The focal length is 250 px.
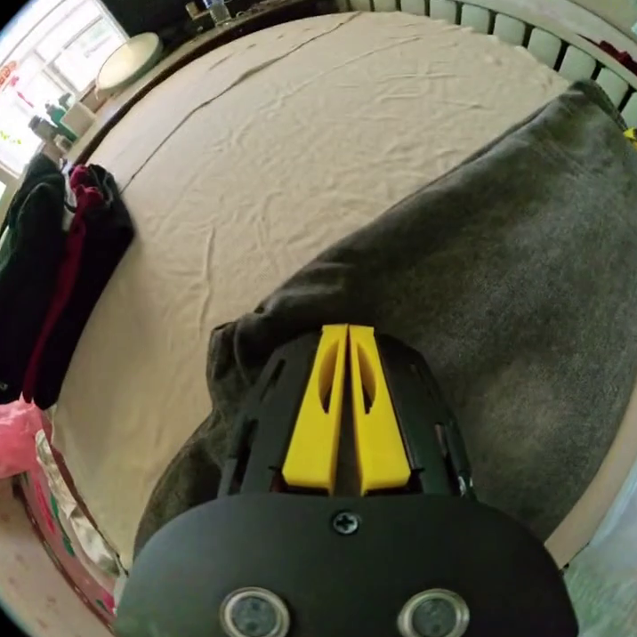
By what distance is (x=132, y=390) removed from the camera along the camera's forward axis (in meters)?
0.24

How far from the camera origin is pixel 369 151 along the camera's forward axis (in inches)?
9.21

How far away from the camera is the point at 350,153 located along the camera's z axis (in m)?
0.24

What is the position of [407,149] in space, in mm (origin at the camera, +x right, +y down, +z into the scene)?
(90, -183, 224)

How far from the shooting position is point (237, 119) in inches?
12.17

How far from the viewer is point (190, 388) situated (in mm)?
221

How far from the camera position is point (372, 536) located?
40mm

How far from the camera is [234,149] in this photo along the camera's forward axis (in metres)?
0.29

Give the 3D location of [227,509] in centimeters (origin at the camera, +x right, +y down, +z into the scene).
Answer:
(-2.3, 4.4, 4.7)

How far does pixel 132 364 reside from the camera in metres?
0.25

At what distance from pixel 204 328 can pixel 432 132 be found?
328 mm

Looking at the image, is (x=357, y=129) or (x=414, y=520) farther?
(x=357, y=129)

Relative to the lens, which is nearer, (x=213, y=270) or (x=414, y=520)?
(x=414, y=520)

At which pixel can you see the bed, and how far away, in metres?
[301,135], 0.264 metres

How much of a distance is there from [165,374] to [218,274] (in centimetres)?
11.7

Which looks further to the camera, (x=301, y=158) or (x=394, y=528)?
(x=301, y=158)

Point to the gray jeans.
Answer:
(505,270)

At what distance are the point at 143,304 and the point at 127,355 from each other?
0.210ft

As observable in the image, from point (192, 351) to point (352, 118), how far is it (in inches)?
12.71
